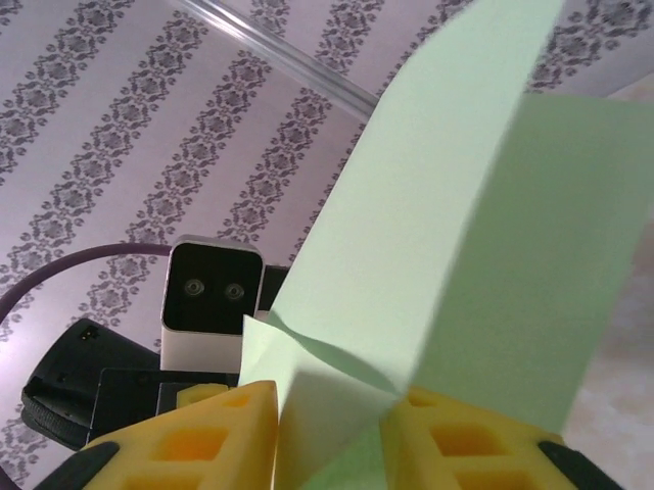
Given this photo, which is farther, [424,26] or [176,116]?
[176,116]

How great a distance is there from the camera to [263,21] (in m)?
0.734

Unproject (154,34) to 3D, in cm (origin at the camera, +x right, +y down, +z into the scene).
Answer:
(-31.5, -39.4, 72.8)

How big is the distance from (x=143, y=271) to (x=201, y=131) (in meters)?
0.271

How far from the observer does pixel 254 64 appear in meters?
0.764

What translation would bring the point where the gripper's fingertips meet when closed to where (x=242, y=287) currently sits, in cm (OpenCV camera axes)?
(-4.0, -1.8, 9.5)

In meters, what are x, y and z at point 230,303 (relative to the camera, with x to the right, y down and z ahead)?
(-0.045, 0.025, 0.188)

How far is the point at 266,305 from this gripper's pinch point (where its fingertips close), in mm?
105

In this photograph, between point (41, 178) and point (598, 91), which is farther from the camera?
point (41, 178)

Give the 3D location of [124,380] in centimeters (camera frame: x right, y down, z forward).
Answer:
(-8.5, 5.5, 16.7)

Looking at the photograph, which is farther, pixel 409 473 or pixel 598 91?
pixel 598 91

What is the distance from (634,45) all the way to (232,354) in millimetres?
557

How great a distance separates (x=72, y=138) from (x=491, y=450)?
80.5 centimetres

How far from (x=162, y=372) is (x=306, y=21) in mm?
672

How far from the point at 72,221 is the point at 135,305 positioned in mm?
178

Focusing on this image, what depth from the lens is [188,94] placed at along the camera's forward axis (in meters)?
0.732

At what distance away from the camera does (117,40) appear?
713 millimetres

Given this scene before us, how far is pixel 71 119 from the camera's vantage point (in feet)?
2.252

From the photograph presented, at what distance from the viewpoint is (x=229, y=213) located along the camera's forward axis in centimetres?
73.0

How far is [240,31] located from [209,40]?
60mm

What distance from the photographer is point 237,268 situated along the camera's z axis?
0.187m

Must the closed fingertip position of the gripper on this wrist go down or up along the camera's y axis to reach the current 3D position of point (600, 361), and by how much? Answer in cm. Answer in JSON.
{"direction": "down", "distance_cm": 5.9}

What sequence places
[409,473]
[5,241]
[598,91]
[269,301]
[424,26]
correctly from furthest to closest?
[5,241] → [424,26] → [598,91] → [269,301] → [409,473]

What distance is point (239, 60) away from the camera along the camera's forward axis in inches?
29.84

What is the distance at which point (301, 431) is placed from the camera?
0.092 meters

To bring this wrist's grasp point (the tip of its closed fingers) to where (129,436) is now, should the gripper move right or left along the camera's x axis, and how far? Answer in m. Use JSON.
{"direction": "left", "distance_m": 0.033}

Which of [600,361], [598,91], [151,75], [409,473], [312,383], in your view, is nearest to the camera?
[409,473]
